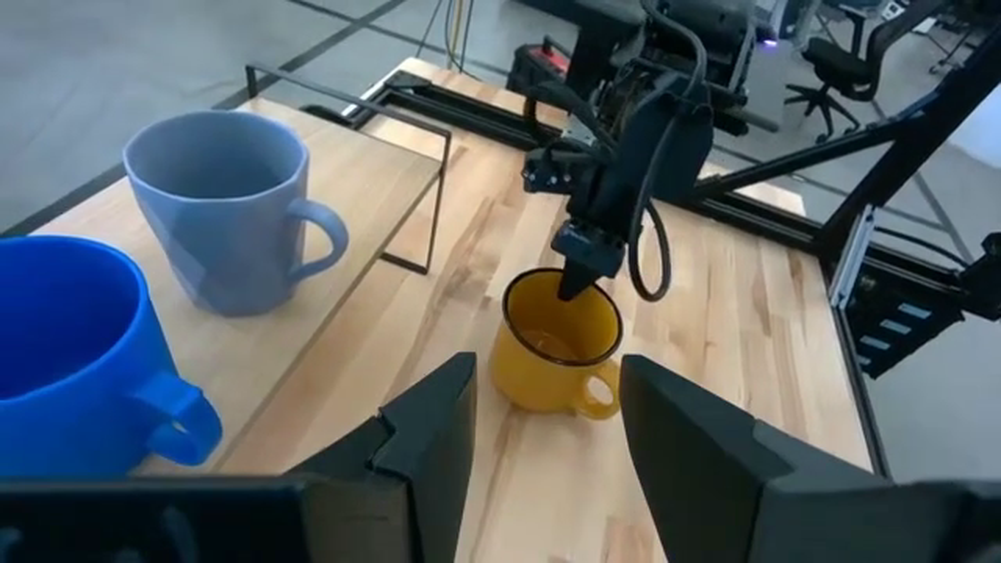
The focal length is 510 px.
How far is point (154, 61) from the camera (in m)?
2.33
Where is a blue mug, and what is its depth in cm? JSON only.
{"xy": [99, 404], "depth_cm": 18.8}
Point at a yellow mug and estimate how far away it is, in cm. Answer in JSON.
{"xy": [557, 341], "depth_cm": 54.9}
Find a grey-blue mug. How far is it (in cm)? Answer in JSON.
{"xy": [216, 163], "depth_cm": 29.2}
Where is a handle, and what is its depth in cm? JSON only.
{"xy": [185, 438], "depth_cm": 20.3}
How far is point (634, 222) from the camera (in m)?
0.38
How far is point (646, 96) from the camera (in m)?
0.34
